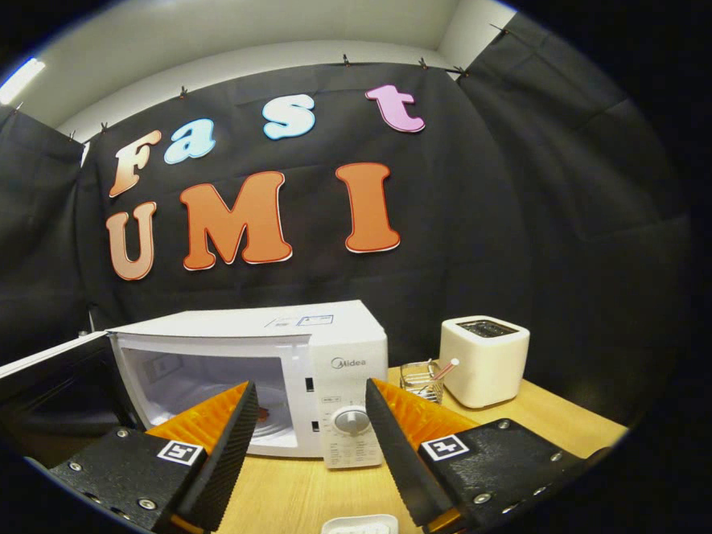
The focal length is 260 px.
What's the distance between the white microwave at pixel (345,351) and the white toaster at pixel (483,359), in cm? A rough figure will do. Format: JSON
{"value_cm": 27}
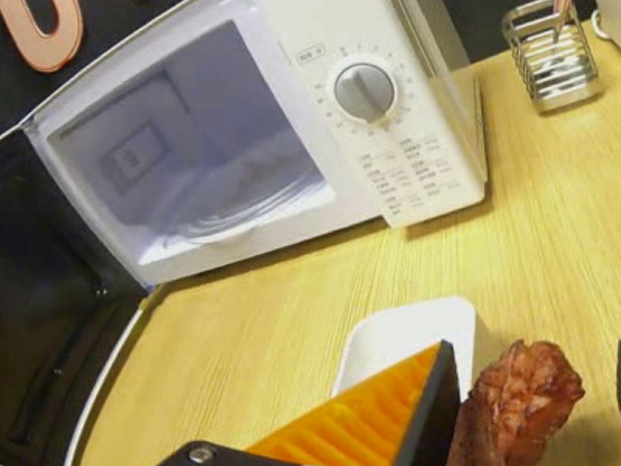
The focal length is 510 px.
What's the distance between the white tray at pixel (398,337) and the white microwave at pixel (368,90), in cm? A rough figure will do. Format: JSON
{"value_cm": 17}
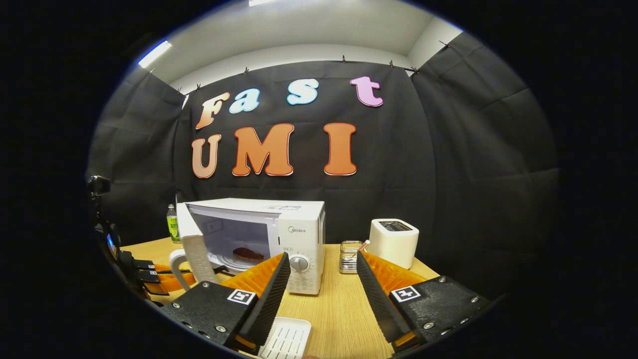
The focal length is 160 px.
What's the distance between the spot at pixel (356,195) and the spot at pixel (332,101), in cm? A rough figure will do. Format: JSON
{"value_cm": 58}
